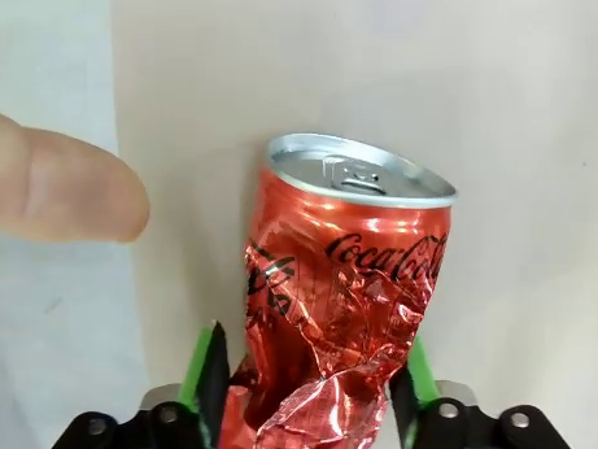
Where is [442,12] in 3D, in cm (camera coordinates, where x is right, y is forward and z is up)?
(4.4, 12.8, 6.4)

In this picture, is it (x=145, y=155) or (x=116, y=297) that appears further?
(x=116, y=297)

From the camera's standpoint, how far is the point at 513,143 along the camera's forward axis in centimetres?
14.4

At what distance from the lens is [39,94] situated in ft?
2.899

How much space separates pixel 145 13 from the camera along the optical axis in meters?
0.123

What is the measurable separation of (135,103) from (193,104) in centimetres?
1.8

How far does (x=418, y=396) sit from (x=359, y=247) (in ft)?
0.138

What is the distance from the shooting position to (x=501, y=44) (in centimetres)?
13.2

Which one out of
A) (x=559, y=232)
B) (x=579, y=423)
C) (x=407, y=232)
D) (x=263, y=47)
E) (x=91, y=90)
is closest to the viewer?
(x=407, y=232)

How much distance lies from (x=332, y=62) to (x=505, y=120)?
2.33 inches

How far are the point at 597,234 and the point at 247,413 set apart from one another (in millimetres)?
144

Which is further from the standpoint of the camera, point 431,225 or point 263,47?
point 263,47

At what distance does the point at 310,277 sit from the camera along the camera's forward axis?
108 millimetres

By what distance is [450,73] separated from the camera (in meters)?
0.135

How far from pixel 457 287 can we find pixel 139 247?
112 millimetres

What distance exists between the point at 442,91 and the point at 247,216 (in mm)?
73

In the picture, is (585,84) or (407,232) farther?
(585,84)

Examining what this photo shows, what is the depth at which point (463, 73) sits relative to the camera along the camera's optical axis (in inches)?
5.30

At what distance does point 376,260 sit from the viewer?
0.341ft

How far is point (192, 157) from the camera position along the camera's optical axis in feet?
0.460

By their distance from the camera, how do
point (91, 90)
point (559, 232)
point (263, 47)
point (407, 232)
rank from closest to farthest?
1. point (407, 232)
2. point (263, 47)
3. point (559, 232)
4. point (91, 90)

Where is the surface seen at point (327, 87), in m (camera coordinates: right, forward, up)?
(0.009, 0.135, 0.040)

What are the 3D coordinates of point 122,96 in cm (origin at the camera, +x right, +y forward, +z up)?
(-5.3, 13.2, 3.9)
